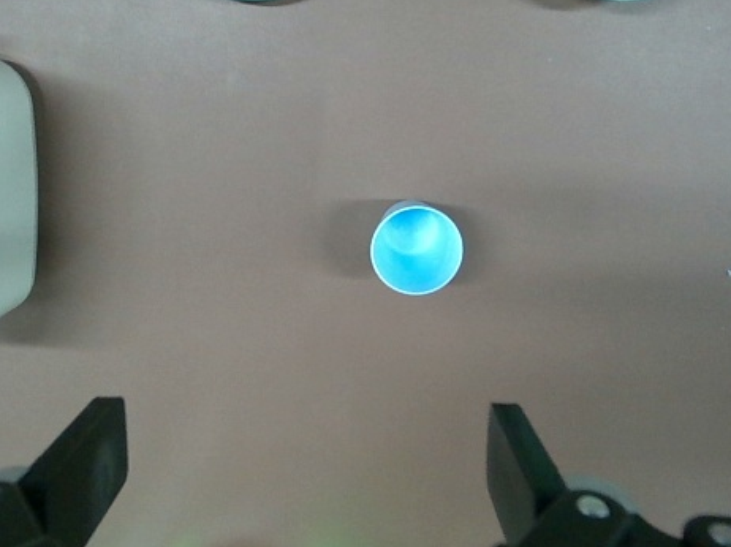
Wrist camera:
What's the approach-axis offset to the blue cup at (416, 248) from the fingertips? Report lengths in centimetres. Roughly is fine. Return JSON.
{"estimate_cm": 42}
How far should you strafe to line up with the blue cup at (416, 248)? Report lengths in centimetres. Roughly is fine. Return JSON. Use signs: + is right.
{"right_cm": 8}
